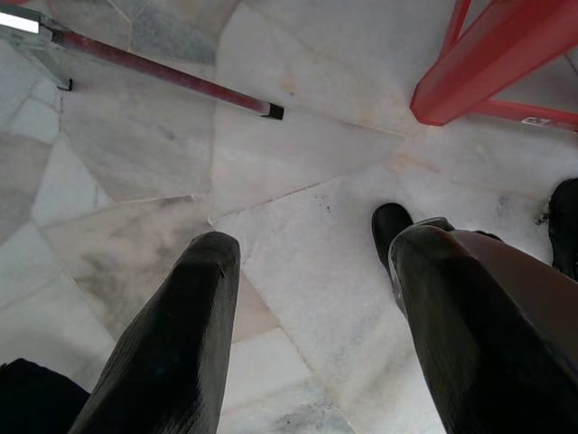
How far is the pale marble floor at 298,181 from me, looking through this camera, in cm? 64.0
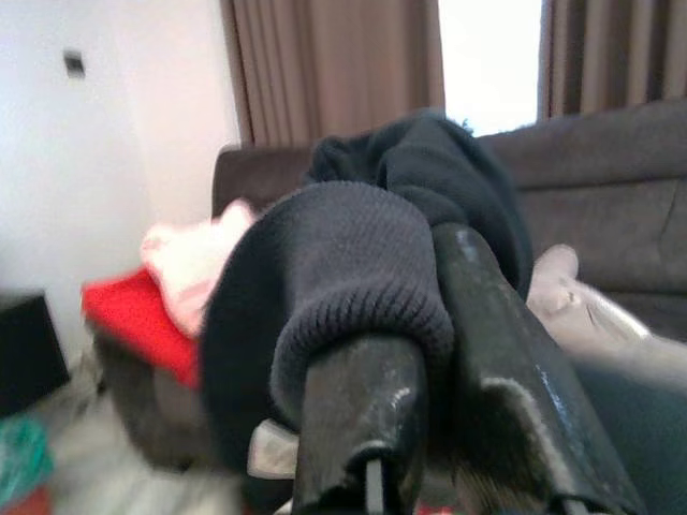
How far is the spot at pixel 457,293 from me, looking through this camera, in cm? 6.7
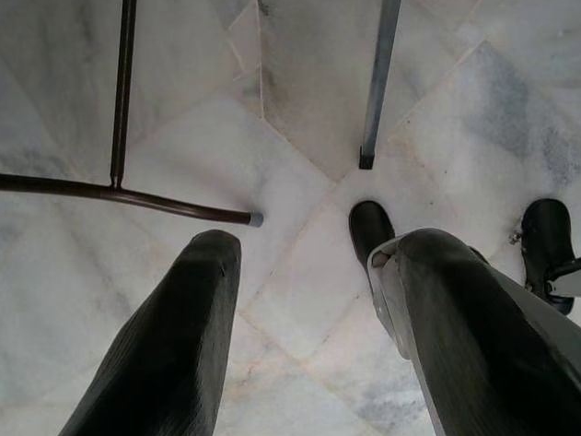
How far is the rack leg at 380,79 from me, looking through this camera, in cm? 45.1
